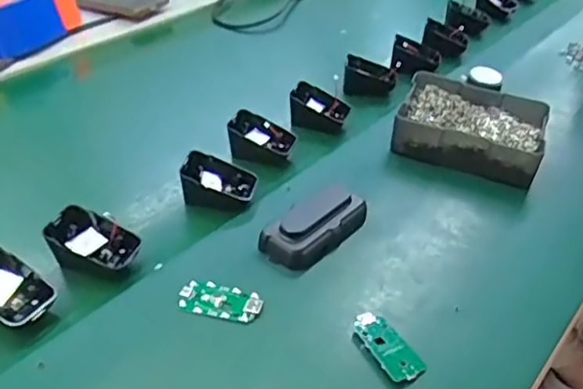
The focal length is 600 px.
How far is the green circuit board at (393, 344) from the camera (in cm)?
45.4
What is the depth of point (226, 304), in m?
0.467
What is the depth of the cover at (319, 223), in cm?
53.8
